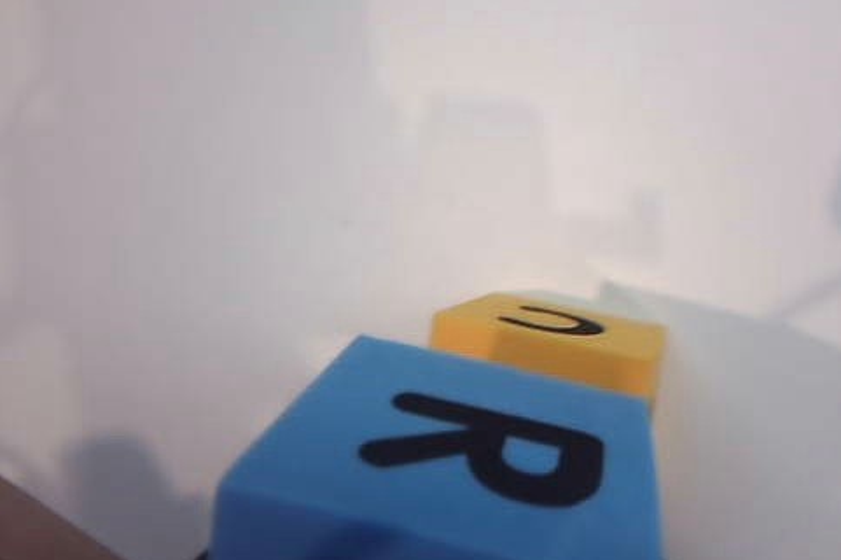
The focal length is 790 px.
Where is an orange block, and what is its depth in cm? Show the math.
Location: (551, 340)
Endpoints: (444, 308), (659, 367)
Span in pixels = sqrt((659 - 444)^2 + (367 - 308)^2) = 223 px
Real span ≈ 5.2 cm
Distance from the camera = focal length * real span / span in pixels = 790 * 5.2 / 223 = 18.4 cm
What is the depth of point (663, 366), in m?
0.21
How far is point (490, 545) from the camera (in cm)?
8.4
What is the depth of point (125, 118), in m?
0.26
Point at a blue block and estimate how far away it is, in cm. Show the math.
Location: (448, 529)
Endpoints: (215, 510), (658, 510)
Span in pixels = 658 - 215 = 443 px
Real span ≈ 5.0 cm
Distance from the camera = focal length * real span / span in pixels = 790 * 5.0 / 443 = 8.9 cm
